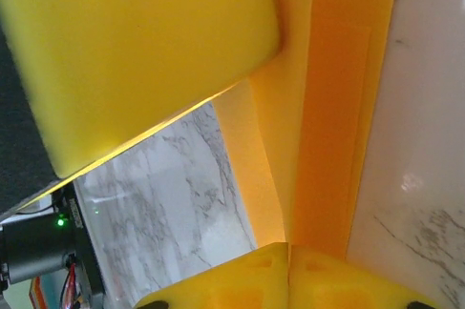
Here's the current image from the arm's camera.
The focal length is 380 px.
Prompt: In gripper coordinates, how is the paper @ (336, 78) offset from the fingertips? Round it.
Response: right 0.01 m; up 0.05 m; forward 0.00 m

